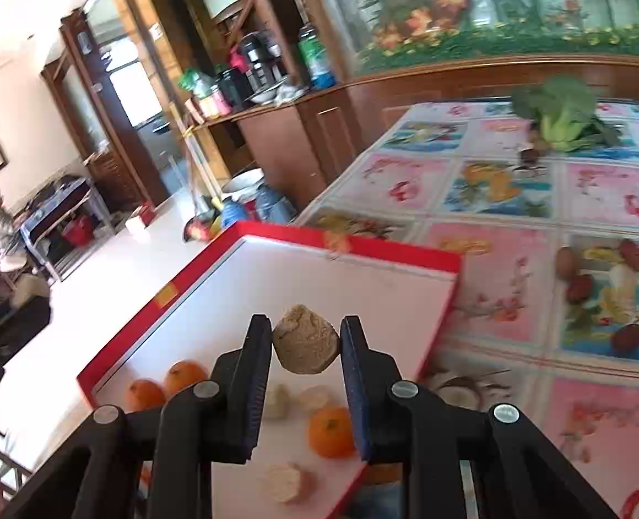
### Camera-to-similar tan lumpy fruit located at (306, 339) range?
around 0.11 meters

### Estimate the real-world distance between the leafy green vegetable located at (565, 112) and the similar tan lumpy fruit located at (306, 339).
around 0.42 meters

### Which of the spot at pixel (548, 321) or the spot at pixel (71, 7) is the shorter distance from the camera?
the spot at pixel (548, 321)

